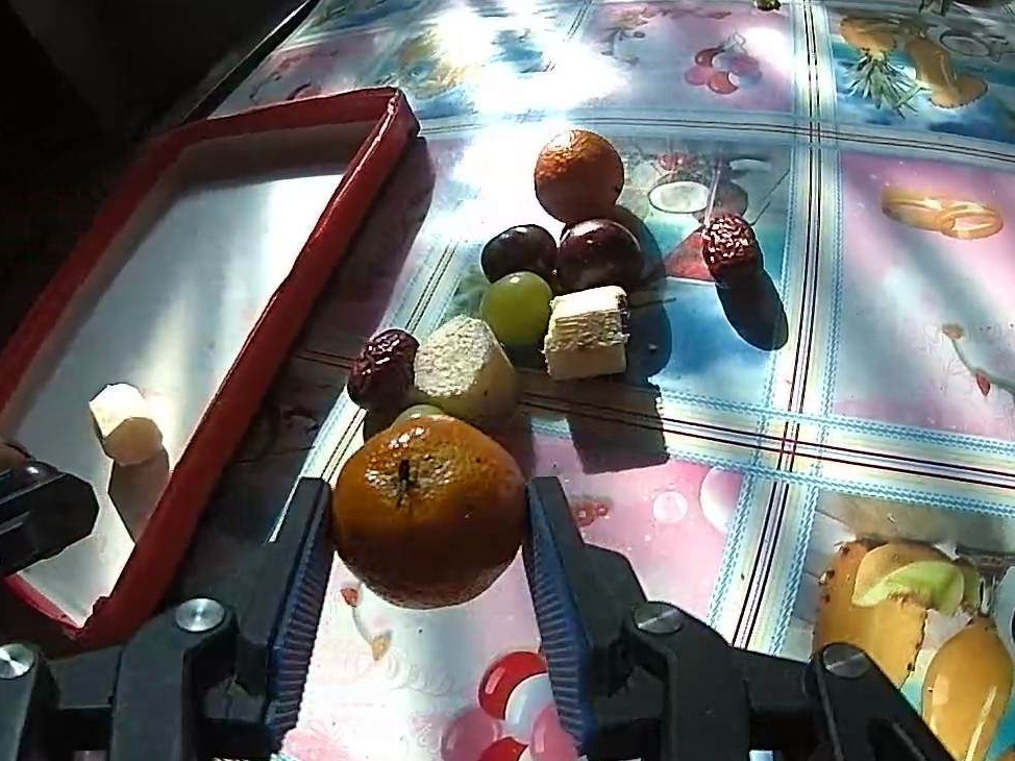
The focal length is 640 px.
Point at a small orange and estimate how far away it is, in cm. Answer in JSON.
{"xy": [428, 504], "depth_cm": 9.7}
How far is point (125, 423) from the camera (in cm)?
23.3
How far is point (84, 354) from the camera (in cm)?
32.3
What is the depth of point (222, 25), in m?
1.62
